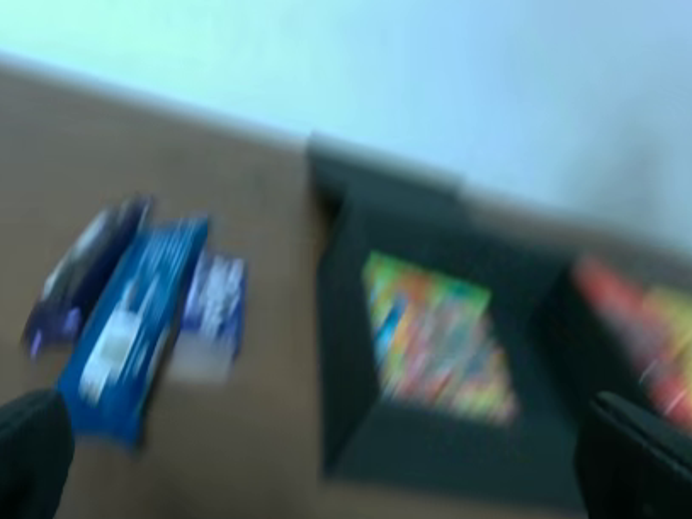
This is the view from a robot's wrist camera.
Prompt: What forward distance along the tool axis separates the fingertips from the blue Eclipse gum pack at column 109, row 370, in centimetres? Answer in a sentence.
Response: The approach depth from the fingertips to the blue Eclipse gum pack at column 109, row 370 is about 15.4 centimetres.

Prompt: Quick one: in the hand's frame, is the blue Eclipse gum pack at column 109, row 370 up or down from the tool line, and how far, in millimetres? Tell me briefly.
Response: It's 122 millimetres down in the gripper's frame.

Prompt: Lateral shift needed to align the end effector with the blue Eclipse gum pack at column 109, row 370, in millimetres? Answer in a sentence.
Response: The left/right displacement of the blue Eclipse gum pack at column 109, row 370 relative to the tool tip is 109 millimetres left.

